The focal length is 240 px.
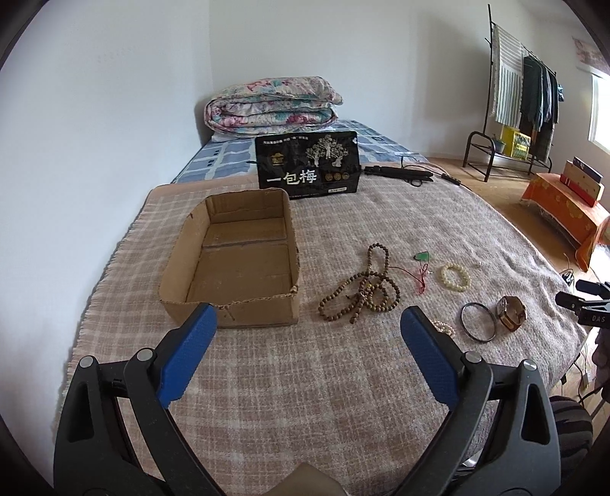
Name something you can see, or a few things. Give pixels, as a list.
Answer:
- red cord (422, 279)
- wristwatch (511, 312)
- cream bead bracelet (455, 277)

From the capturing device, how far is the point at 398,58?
1.33 meters

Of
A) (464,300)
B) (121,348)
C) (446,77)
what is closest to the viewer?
(121,348)

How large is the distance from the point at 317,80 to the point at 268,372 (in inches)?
50.50

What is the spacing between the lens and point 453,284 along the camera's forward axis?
0.31m

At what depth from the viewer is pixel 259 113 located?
1091 mm

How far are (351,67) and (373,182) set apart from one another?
1.37 meters

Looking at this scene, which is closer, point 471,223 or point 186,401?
point 186,401

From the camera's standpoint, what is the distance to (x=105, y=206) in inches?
14.47

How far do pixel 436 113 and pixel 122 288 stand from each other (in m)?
2.34

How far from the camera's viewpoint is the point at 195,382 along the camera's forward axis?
212 millimetres

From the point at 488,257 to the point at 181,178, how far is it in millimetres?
924

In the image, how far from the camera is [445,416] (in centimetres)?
16.6

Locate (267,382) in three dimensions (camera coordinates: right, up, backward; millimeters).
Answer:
(-42, -153, -220)

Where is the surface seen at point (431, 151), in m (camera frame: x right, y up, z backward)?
(1.181, 0.845, -1.881)

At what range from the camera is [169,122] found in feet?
2.29

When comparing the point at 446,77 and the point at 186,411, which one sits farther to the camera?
the point at 446,77

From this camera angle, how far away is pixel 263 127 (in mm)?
1140
